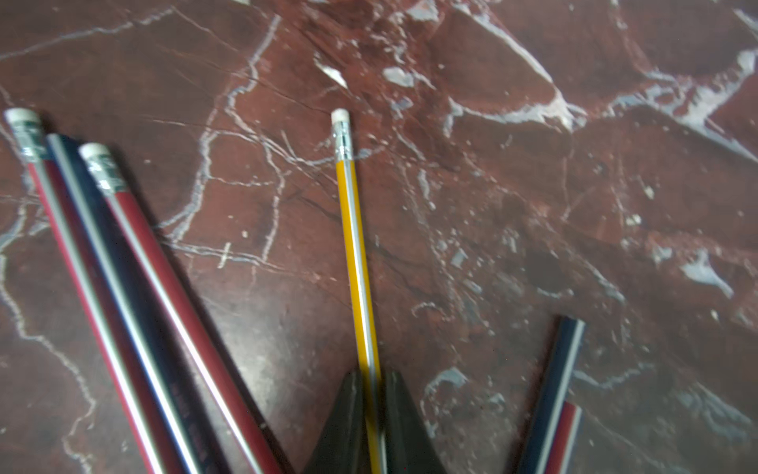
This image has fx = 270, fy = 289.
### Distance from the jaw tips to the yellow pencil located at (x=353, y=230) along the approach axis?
About 1.2 inches

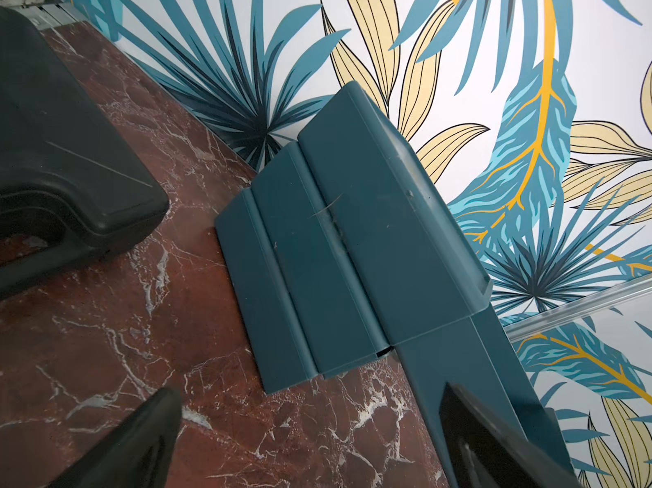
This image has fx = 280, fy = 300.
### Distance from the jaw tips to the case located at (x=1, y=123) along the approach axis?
About 4.7 inches

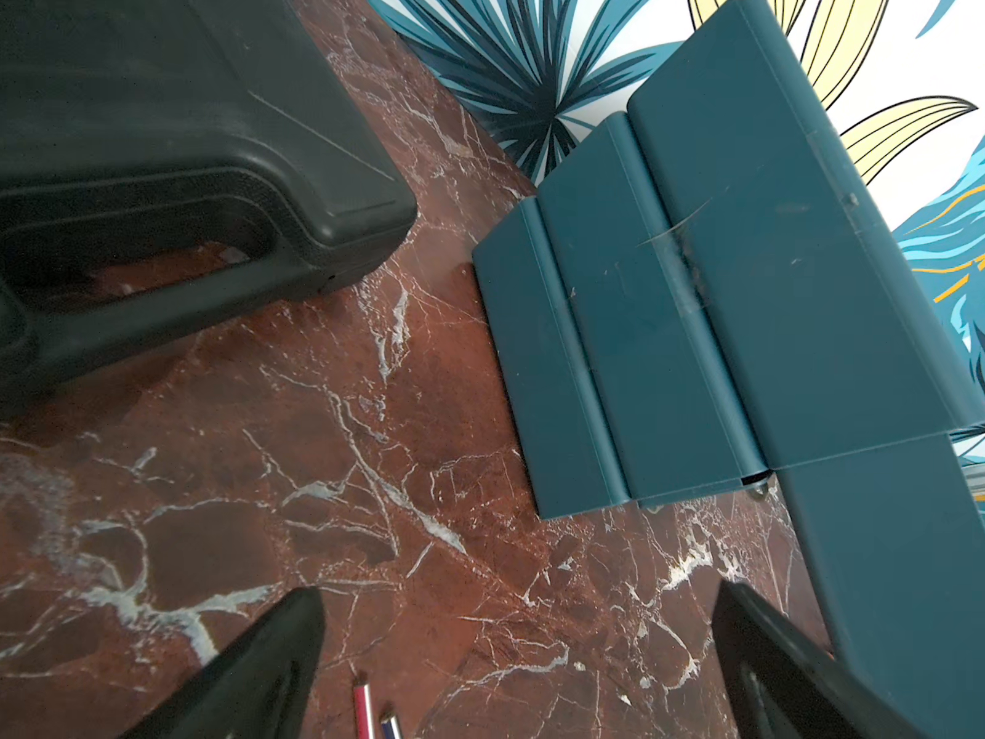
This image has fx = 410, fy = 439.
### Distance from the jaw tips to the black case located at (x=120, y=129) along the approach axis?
About 3.7 inches

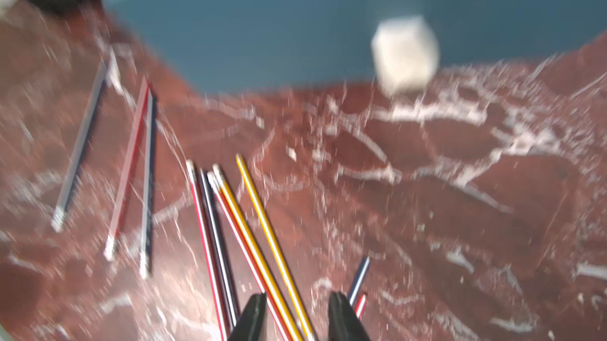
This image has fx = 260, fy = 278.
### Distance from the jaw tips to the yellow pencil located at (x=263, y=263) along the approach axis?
About 4.6 inches

